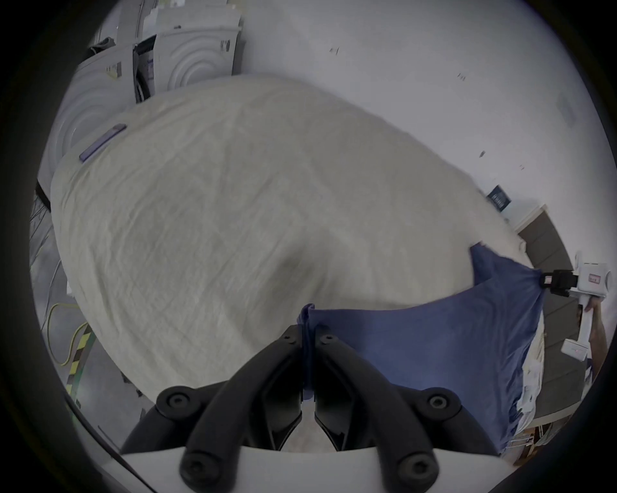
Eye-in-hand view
Depth-wise, how much farther is pixel x=305, y=241 than pixel x=169, y=338? Use a full sentence.

From the viewpoint, pixel x=305, y=241 is farther than pixel x=169, y=338 by approximately 9.3 cm.

how far past pixel x=232, y=262 is pixel x=374, y=135, depth-wise
Use a full sentence.

Measured from the camera, pixel x=374, y=135 sits behind pixel x=232, y=262 by 30.8 cm.

How far does pixel x=364, y=90 lie from the point of view of this shot? Use a full sentence.

Measured from the camera, pixel x=364, y=90 is 71.8 cm away.

Say the depth of pixel x=272, y=266. Use a full sentence.

From the viewpoint of this photo, pixel x=272, y=266 is 19.6 cm away.

What's the range from the camera to pixel x=267, y=162? Use a full sentence.

The camera sees pixel x=267, y=162 at a depth of 27.9 cm.

